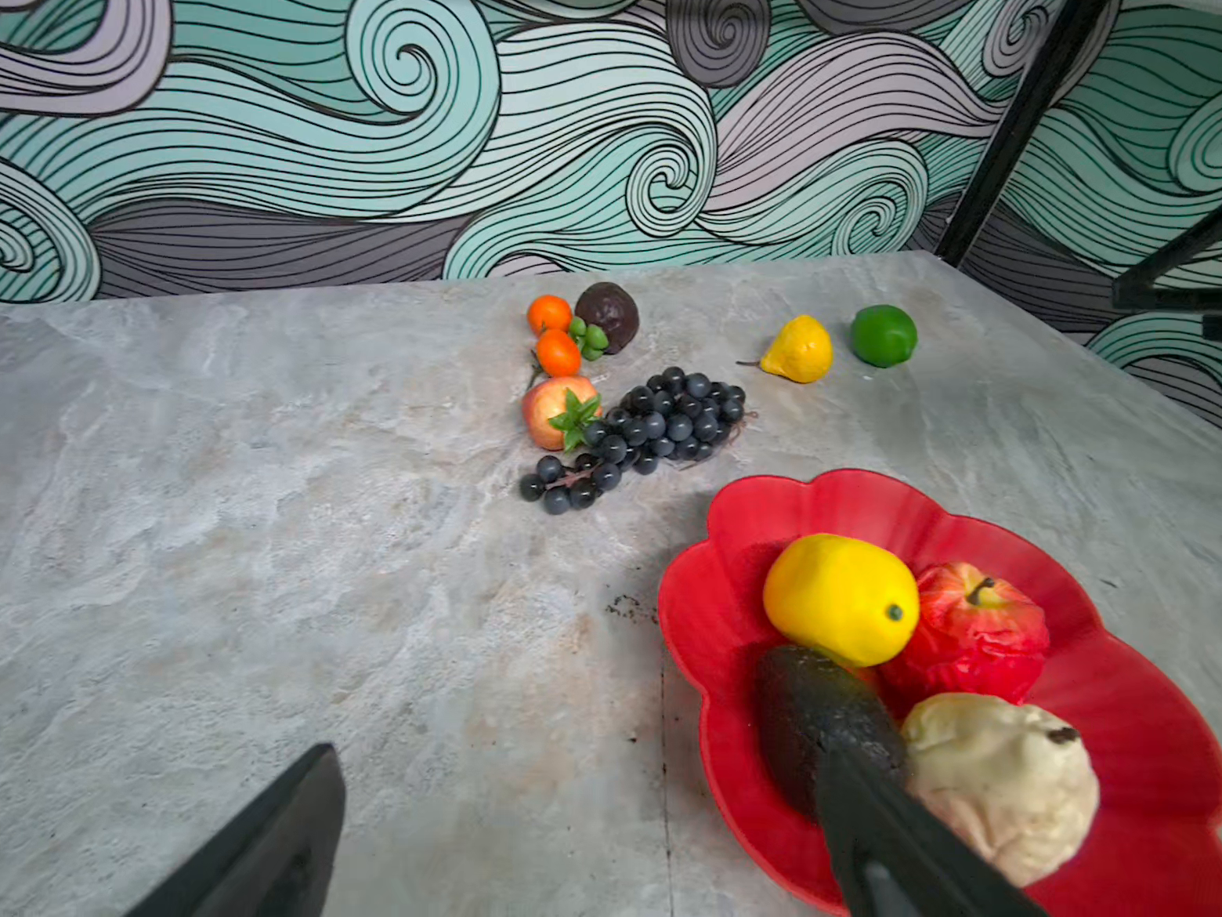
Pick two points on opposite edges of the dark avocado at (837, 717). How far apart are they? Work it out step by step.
True size ≈ 5.7 cm
Opposite edges: (761, 745), (880, 702)
Apparent size = sqrt((880 - 761)^2 + (745 - 702)^2) = 127 px
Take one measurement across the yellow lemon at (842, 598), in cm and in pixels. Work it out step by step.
True size ≈ 5.6 cm
Opposite edges: (818, 650), (868, 543)
Apparent size = sqrt((868 - 818)^2 + (650 - 543)^2) = 118 px
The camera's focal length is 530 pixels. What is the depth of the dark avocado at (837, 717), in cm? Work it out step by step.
Depth = focal length * true size / apparent size = 530 * 5.7 / 127 = 23.8 cm
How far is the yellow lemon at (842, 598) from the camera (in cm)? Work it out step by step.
Depth = focal length * true size / apparent size = 530 * 5.6 / 118 = 25.2 cm
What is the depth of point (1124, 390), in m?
0.551
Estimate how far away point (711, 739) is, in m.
0.225
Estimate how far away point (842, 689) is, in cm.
24.0
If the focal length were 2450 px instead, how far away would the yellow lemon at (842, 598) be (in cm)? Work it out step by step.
Depth = focal length * true size / apparent size = 2450 * 5.6 / 118 = 116.3 cm
